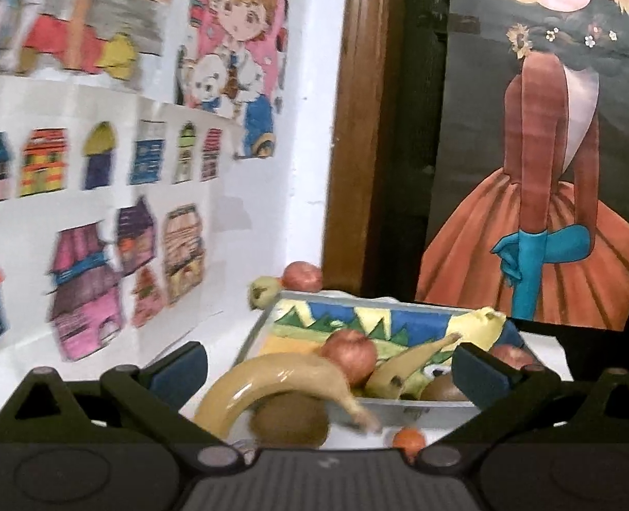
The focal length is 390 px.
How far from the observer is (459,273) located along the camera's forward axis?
848 mm

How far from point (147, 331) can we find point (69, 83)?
0.24m

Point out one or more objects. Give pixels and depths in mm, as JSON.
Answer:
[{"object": "tray", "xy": [255, 336], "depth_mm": 462}, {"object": "white wall", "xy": [310, 112], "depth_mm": 643}]

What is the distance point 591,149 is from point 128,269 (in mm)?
913

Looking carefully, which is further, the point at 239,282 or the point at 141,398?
the point at 239,282

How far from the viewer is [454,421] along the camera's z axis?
0.33 meters

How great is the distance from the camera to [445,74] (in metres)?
0.74

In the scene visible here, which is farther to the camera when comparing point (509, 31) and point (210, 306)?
point (509, 31)

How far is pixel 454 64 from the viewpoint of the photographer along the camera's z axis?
2.390 ft

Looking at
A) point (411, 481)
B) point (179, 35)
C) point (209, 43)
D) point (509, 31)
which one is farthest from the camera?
point (509, 31)

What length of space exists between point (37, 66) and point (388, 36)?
0.57 meters

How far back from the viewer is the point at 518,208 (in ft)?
2.52

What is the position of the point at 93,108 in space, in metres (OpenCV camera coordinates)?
(-0.172, -0.112, 0.243)

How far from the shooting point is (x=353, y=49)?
0.59m

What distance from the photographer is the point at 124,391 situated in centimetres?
8.3

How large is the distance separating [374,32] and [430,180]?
360 mm

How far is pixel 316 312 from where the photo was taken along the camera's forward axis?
1.896 feet

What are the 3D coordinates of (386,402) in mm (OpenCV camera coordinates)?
(66, 136, 333)
